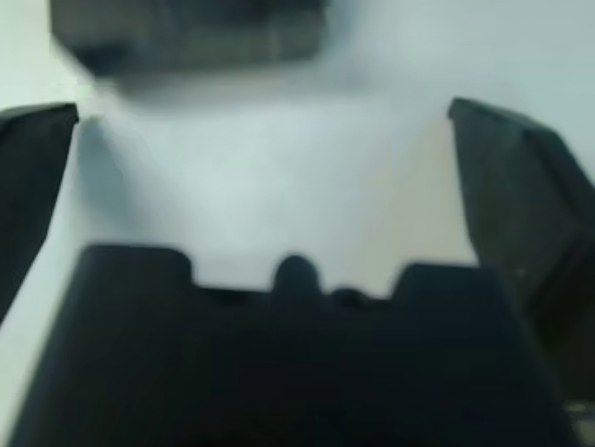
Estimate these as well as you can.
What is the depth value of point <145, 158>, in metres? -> 0.121 metres
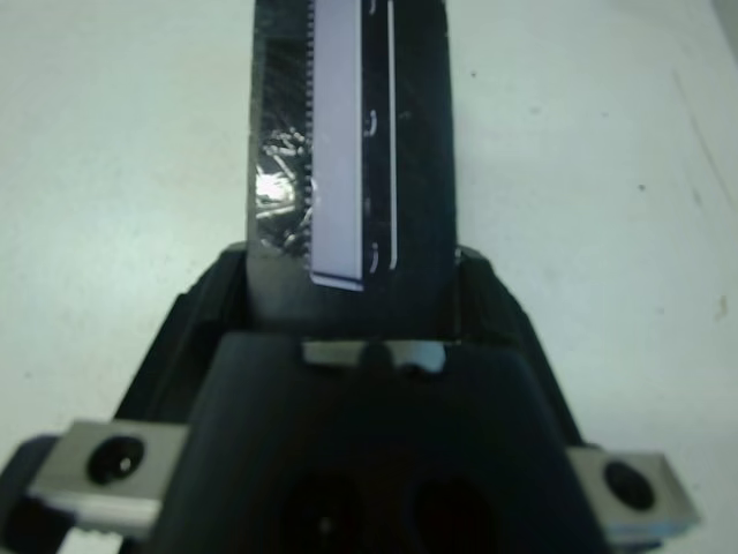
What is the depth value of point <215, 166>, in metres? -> 0.129 metres
